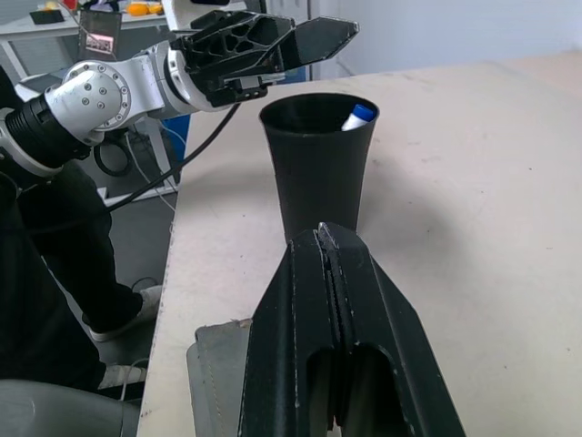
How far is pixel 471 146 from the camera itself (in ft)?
1.316

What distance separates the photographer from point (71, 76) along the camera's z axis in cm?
29.9

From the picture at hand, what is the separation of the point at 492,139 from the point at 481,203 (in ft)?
0.430

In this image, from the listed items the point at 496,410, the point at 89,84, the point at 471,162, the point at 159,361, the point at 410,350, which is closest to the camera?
the point at 410,350

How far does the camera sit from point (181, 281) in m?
0.284

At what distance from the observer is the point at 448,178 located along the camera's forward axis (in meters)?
0.354

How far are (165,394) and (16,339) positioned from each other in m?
0.650

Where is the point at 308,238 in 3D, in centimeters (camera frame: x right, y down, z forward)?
(0.5, 0.5, 8.3)

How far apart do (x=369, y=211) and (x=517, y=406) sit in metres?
0.180

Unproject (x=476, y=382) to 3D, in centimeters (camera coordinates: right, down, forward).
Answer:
(10.6, 9.1, 19.7)

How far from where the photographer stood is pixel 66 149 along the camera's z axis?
0.322 metres

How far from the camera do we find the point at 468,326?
225mm

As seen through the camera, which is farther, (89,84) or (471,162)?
(471,162)

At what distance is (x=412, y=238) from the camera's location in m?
0.293

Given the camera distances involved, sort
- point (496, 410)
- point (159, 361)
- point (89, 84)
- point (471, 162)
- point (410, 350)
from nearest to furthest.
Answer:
point (410, 350), point (496, 410), point (159, 361), point (89, 84), point (471, 162)

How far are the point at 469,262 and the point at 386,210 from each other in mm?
84

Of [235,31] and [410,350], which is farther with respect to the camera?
[235,31]

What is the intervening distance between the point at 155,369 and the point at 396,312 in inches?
8.12

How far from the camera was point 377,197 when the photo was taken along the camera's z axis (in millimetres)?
341

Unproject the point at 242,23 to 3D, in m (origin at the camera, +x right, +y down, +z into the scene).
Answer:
(-0.029, -0.131, 0.242)

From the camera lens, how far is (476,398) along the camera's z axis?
0.190 meters

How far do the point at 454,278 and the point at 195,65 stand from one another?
249 millimetres

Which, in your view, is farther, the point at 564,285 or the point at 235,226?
the point at 235,226
